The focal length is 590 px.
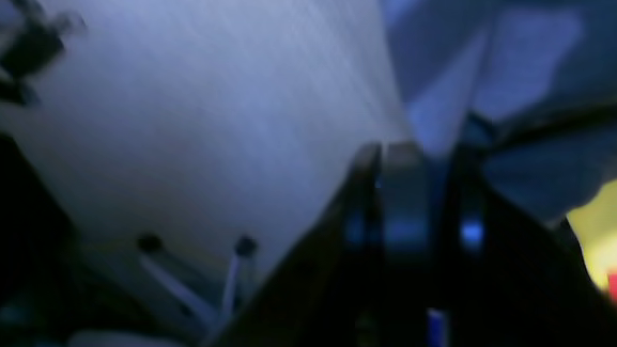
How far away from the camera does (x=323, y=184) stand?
131.7cm

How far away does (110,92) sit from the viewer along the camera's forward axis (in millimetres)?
1393

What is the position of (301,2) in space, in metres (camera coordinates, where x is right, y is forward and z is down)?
(-0.005, 1.012, -0.281)

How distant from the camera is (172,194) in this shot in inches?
63.03

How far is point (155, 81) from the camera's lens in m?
1.308

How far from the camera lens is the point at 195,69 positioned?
1.232 metres

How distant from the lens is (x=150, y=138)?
145.7 centimetres

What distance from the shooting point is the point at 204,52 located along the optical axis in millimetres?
1193

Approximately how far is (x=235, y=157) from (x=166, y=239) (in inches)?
20.41

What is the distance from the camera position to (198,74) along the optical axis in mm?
1236

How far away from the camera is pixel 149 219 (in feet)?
5.673

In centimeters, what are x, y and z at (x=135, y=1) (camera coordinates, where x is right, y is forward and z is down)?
(-30.4, 118.0, -31.1)

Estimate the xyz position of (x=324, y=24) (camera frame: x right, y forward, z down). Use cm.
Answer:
(3.3, 102.1, -25.0)
